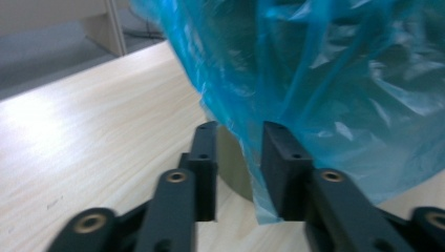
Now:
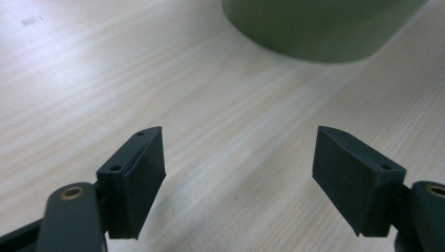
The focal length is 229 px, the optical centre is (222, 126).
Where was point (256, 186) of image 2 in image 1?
out of view
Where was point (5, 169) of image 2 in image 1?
out of view
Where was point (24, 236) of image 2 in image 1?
on the gripper
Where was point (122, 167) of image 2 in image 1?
on the gripper
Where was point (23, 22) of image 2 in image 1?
[47, 206]
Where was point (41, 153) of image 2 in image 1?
out of view
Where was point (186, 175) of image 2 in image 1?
out of view
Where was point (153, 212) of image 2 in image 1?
out of view
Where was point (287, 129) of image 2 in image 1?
out of view
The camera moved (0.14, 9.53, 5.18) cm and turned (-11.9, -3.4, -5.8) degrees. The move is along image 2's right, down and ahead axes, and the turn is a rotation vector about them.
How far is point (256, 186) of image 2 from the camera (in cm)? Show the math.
In image 1: out of view, so can't triangulate
Depth ≈ 12.4 cm
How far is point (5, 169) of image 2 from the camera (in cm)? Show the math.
In image 1: out of view, so can't triangulate
Depth ≈ 11.7 cm
